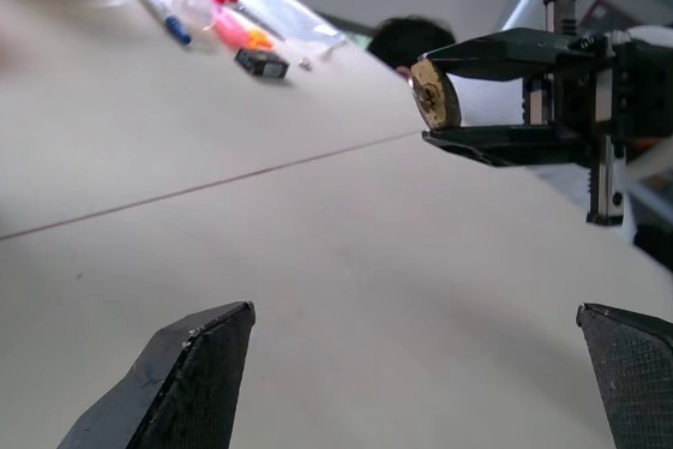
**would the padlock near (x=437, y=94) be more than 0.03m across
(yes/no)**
No

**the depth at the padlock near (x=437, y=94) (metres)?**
0.180

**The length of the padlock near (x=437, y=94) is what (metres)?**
0.028

